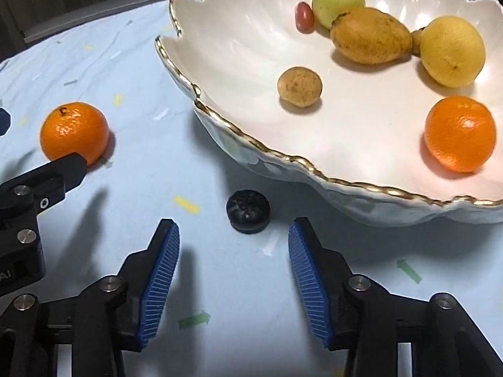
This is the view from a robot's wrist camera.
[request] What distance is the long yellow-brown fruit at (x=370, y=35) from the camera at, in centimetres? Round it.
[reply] 19 centimetres
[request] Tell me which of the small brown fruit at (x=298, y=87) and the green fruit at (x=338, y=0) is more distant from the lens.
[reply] the green fruit
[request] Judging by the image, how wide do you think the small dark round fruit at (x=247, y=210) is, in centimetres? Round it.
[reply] 2 centimetres
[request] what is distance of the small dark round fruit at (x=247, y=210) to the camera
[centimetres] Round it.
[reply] 14 centimetres
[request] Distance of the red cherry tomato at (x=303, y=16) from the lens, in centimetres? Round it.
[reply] 25 centimetres
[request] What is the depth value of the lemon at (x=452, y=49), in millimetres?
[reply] 160 millimetres
